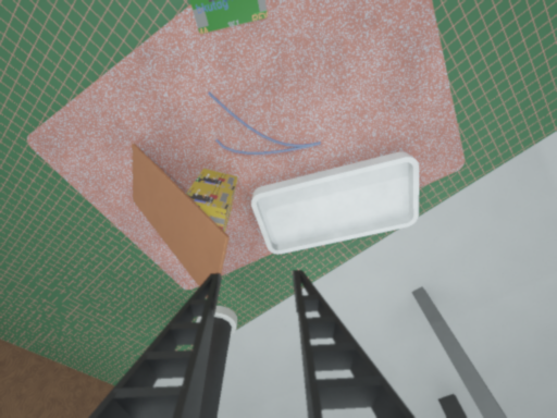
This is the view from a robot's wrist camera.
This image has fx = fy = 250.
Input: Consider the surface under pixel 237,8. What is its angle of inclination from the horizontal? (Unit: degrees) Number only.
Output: 0
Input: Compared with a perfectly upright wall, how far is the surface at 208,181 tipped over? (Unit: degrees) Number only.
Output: 0
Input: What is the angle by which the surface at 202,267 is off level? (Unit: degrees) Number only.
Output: 45
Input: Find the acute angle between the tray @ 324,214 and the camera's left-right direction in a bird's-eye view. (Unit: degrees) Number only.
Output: 15
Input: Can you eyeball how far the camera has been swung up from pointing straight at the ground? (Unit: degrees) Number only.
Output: 30
